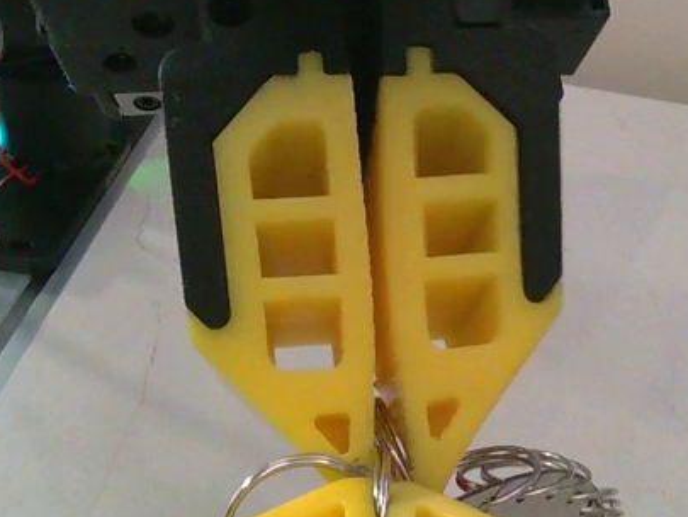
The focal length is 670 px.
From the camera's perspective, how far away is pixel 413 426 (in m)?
0.094

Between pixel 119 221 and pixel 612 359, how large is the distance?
27.2cm

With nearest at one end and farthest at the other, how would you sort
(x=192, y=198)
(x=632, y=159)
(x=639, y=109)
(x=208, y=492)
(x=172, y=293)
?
(x=192, y=198) < (x=208, y=492) < (x=172, y=293) < (x=632, y=159) < (x=639, y=109)

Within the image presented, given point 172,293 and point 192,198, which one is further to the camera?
point 172,293

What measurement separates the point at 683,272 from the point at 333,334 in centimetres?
36.3

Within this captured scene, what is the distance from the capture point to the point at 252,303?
0.092 metres

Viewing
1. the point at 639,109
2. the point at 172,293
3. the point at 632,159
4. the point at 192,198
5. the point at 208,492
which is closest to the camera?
the point at 192,198

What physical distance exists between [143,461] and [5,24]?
0.674 ft

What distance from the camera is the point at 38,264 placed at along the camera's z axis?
330 mm

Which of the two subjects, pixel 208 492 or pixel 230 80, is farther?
pixel 208 492

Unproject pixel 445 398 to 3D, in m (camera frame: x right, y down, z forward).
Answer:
(0.015, 0.020, 0.096)

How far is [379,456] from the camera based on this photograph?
0.308ft

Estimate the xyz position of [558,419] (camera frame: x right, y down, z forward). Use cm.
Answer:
(9.8, 7.3, 29.8)

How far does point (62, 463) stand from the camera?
255 mm

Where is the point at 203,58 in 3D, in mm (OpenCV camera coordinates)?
(-19, -27, 92)

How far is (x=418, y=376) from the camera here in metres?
0.094

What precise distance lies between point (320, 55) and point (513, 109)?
0.093ft

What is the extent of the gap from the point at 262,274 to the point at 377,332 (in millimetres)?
19

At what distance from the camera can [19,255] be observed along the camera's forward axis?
1.078ft

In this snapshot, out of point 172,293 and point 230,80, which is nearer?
point 230,80

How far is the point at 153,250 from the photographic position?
35.7 cm

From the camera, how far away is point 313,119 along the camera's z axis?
0.303ft

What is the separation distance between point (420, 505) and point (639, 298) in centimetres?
33.3
